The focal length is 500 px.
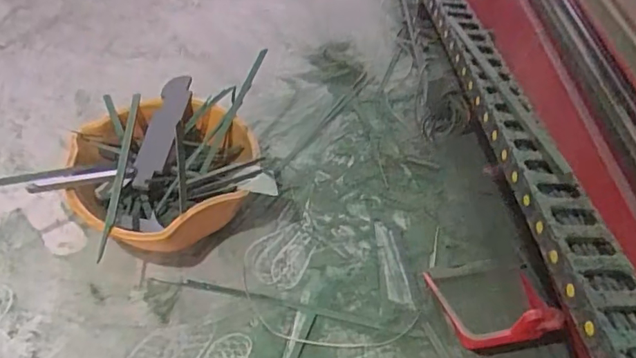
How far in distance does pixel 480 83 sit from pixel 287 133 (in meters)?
0.65

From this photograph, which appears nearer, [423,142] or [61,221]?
[61,221]

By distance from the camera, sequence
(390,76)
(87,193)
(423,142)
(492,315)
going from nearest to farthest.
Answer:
(492,315)
(87,193)
(423,142)
(390,76)

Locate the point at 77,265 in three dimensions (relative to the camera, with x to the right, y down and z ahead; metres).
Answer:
(-0.611, 0.220, 1.275)

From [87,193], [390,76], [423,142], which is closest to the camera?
[87,193]

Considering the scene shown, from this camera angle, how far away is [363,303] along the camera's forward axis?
126.0 cm

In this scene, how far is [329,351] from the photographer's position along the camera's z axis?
116.8cm

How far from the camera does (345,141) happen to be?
1628 mm

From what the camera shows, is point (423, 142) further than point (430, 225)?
Yes

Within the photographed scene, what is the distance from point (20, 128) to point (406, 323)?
50.82 inches

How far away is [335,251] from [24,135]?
102.8 cm

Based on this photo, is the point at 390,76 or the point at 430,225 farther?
the point at 390,76

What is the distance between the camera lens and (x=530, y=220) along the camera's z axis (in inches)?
35.70

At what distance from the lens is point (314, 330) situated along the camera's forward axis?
120.0 centimetres

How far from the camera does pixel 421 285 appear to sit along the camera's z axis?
4.237 feet

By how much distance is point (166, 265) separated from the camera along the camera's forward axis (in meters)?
1.31

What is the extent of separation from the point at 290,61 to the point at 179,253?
0.89 m

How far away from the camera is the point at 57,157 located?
1.50 meters

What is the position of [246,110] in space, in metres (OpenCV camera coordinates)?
(-0.247, -0.235, 1.733)

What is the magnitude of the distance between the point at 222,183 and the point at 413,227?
552mm

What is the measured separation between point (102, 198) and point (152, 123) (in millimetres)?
239

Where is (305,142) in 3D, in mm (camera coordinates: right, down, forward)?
(-39, -119, 1611)

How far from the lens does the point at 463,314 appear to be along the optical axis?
3.972ft
